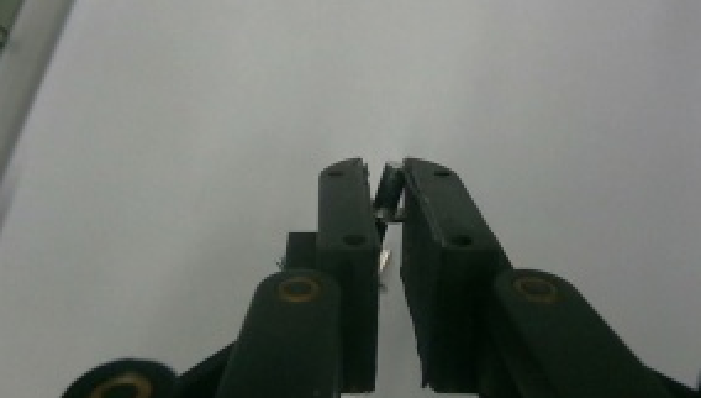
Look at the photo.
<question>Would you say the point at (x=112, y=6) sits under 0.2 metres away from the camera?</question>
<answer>Yep.</answer>
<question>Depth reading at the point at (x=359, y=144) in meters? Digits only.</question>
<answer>0.150</answer>
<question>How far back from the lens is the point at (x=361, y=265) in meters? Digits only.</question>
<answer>0.073</answer>
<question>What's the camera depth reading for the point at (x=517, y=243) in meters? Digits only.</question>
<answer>0.146</answer>
